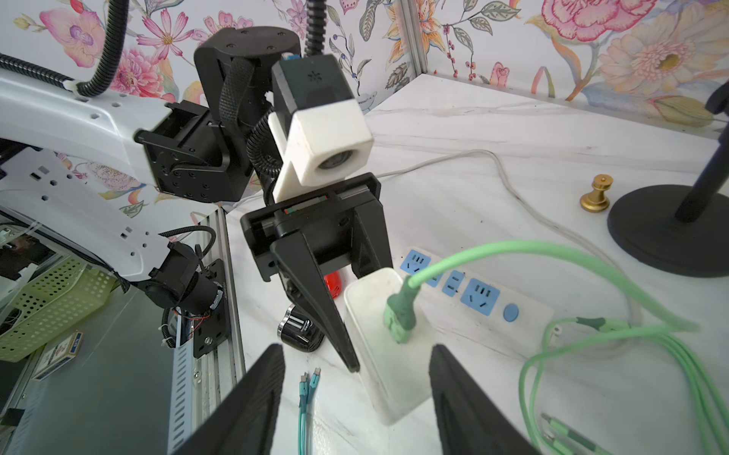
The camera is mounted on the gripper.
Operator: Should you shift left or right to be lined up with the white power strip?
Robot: right
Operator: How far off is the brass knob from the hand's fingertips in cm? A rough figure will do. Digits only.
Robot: 39
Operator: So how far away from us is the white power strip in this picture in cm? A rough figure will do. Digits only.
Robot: 30
